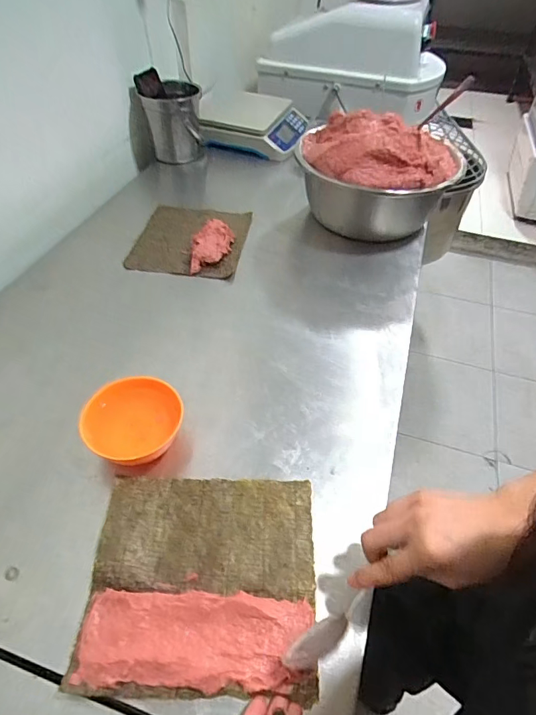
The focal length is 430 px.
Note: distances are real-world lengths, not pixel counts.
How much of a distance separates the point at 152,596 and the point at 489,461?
130.3 centimetres

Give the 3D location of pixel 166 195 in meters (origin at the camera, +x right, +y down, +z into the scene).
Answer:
(-0.226, -0.359, 0.960)

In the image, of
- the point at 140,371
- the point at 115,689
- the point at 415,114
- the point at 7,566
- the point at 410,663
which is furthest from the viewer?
the point at 415,114

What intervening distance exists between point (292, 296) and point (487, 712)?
954mm

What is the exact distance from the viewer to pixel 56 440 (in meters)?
0.491

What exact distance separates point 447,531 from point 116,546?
0.955 ft

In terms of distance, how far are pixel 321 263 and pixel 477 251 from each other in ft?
5.471

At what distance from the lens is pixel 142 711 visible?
13.07 inches

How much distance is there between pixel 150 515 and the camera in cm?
43.1

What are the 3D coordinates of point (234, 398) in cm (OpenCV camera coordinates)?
(-4.2, 5.1, 54.3)

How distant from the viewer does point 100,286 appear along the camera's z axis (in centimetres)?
66.5

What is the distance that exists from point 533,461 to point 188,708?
1.397 metres

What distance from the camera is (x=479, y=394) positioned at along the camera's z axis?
61.86 inches

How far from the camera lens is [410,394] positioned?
5.077 feet

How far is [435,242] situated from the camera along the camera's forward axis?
1.458m

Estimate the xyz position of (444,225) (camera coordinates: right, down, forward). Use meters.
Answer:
(0.566, -0.425, 1.388)

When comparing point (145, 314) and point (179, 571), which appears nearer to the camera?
point (179, 571)

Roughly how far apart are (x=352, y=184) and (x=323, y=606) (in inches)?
22.83

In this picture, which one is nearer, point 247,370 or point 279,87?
point 247,370

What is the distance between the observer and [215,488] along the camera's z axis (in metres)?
0.455

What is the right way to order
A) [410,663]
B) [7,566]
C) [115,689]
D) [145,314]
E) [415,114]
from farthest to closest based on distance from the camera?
[415,114], [410,663], [145,314], [7,566], [115,689]

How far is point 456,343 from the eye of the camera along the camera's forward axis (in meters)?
1.723

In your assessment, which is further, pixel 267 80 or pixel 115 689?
pixel 267 80
